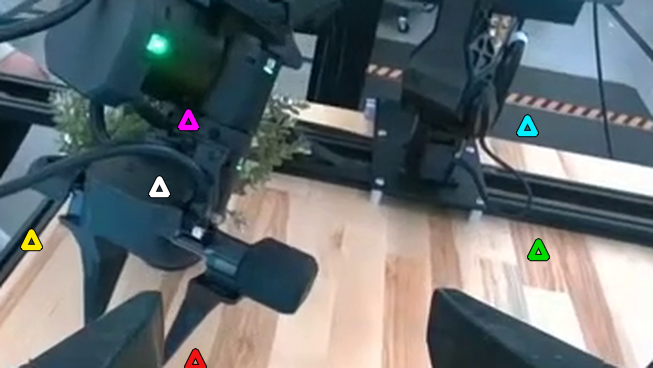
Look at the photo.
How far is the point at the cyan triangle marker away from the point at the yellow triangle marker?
about 2.584 meters
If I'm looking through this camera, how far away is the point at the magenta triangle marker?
about 0.319 meters
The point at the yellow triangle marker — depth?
about 0.503 meters
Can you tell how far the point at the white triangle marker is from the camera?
about 0.303 meters
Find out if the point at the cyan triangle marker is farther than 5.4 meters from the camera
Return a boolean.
false
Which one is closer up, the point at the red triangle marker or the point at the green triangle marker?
the point at the red triangle marker
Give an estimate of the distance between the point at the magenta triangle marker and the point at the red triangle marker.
about 0.208 meters
